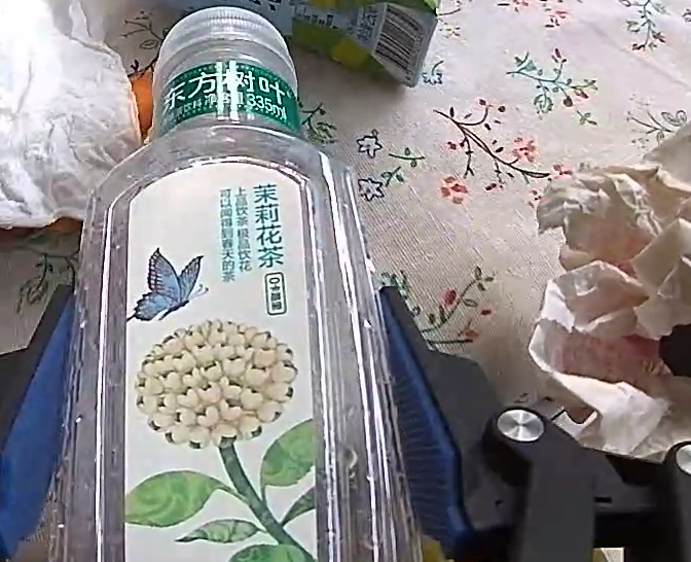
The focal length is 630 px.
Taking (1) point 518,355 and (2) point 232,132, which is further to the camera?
(1) point 518,355

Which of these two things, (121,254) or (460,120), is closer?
(121,254)

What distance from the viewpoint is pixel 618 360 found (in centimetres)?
15.1

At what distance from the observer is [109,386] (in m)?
0.097

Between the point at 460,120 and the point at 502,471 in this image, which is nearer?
the point at 502,471

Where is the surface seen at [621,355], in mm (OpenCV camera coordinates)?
(71, 22, 152)

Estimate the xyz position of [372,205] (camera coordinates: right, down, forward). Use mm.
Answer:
(9, -25, 213)

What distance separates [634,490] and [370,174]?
0.158 metres

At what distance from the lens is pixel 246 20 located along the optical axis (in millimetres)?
160

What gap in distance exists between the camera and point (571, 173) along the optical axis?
228 millimetres

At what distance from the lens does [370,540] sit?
0.090m

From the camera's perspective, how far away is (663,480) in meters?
0.079

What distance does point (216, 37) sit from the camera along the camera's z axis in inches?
6.01

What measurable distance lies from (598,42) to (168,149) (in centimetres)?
22.6

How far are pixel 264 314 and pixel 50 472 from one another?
0.142ft

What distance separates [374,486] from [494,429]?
0.021 m

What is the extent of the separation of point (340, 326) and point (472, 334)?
9.8cm

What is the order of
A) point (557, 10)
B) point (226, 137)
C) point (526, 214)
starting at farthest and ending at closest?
point (557, 10), point (526, 214), point (226, 137)

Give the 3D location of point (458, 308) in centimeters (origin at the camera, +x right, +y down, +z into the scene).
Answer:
(3.6, 0.9, 19.9)

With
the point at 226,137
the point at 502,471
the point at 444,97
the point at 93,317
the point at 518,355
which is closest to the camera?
the point at 502,471

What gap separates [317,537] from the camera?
0.288ft

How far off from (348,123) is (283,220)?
0.123 meters

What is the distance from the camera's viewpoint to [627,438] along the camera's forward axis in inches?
5.06
